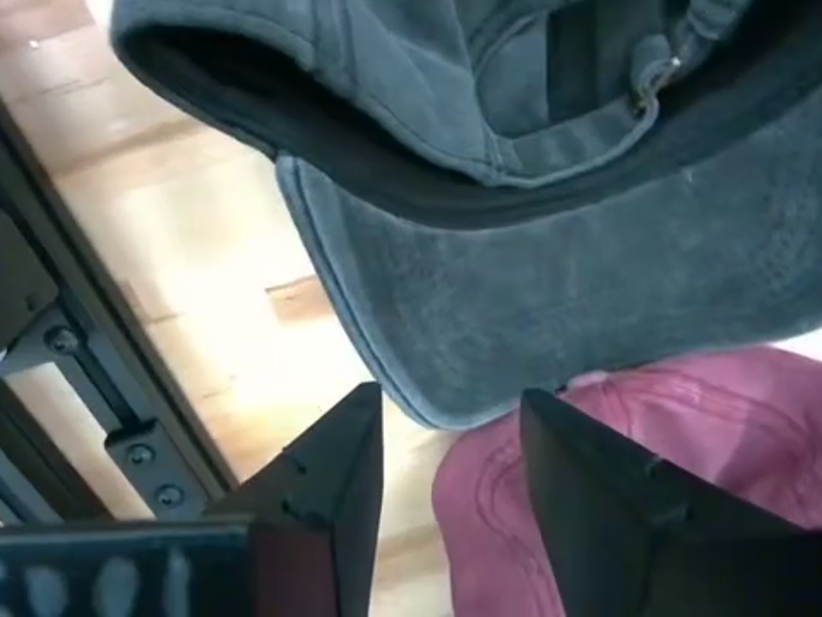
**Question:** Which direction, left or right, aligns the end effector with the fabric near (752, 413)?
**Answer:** Easy: right.

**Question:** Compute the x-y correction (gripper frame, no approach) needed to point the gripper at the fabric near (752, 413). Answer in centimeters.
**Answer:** Shift 12.1 cm right and 5.3 cm down.

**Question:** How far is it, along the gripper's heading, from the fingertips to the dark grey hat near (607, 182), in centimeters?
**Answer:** 7.5 cm from the fingertips.

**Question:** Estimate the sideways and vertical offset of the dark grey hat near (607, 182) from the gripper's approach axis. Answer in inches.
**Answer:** Move 2.0 in right and 1.4 in up.

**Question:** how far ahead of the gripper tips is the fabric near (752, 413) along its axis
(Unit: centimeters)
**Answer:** The fabric near (752, 413): 8.9 cm.

